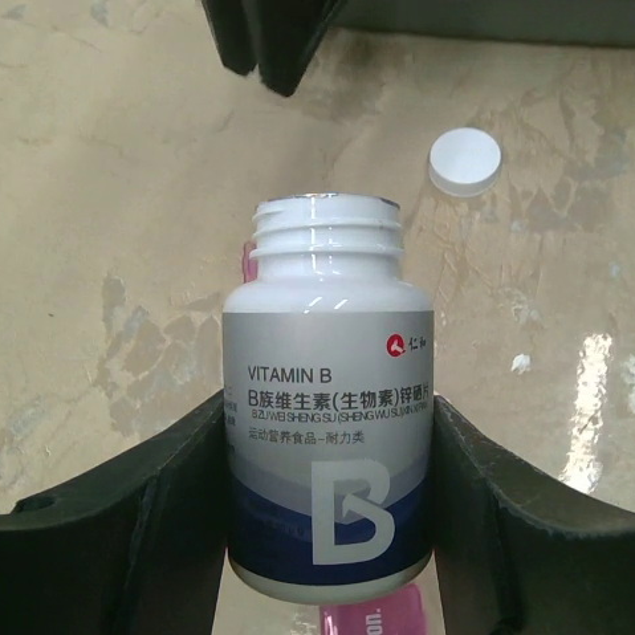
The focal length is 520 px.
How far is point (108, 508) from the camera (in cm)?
7.1
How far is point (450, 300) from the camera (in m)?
0.265
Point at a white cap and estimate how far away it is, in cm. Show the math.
Location: (464, 155)
Opposite edges: (430, 162), (500, 162)
Span in pixels = 500 − 430 = 70 px
Real span ≈ 3.8 cm
Depth = focal length × real span ÷ span in pixels = 520 × 3.8 ÷ 70 = 28.2 cm
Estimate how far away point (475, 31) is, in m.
0.322
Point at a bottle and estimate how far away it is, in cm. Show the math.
Location: (329, 337)
Opposite edges: (328, 194), (328, 603)
Span in pixels = 603 − 194 = 409 px
Real span ≈ 8.6 cm
Depth = focal length × real span ÷ span in pixels = 520 × 8.6 ÷ 409 = 10.9 cm
